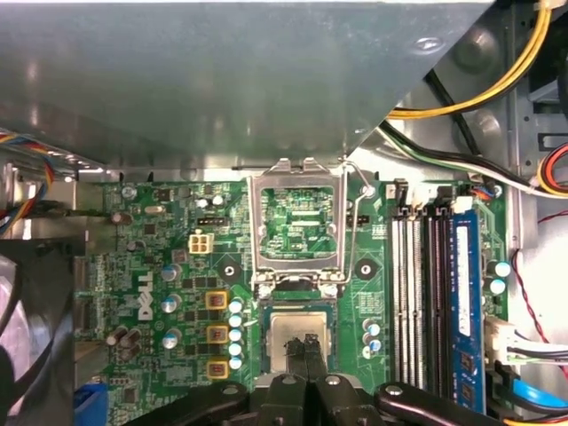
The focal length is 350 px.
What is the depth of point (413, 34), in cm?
6.5
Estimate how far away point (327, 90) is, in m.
0.092
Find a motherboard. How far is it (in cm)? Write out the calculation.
Pixel: (186, 305)
Endpoints: (80, 305), (503, 289)
Size in the image = sqrt((503 - 80)**2 + (305 - 289)**2) = 423 px
Physical size ~ 23.0 cm
Depth = focal length * physical size / size in the image = 350 * 23.0 / 423 = 19.0 cm
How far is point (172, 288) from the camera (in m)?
0.195
